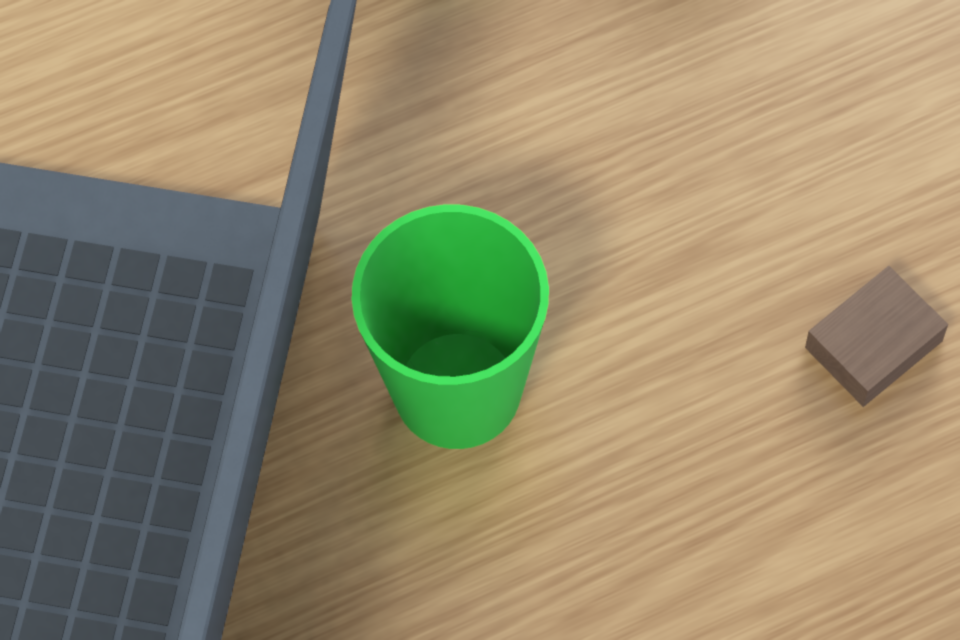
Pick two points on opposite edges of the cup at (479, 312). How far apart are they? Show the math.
Actual size ≈ 7.0 cm
Edges: (374, 362), (547, 280)
Size in the image = √((547 - 374)² + (362 - 280)²) = 191 px
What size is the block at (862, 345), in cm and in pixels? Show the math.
Actual size ≈ 4.6 cm
Edges: (830, 373), (920, 298)
Size in the image = √((920 - 830)² + (373 - 298)²) = 117 px
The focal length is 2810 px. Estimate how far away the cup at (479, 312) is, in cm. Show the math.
Depth = focal length × actual size / size in the image = 2810 × 7.0 / 191 = 103.0 cm
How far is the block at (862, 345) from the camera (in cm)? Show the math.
Depth = focal length × actual size / size in the image = 2810 × 4.6 / 117 = 110.5 cm
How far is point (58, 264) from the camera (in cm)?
111.5
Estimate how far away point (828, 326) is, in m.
1.093
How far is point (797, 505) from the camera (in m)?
1.082
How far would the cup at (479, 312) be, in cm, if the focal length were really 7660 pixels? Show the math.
Depth = focal length × actual size / size in the image = 7660 × 7.0 / 191 = 280.7 cm
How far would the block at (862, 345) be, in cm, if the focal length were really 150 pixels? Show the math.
Depth = focal length × actual size / size in the image = 150 × 4.6 / 117 = 5.9 cm
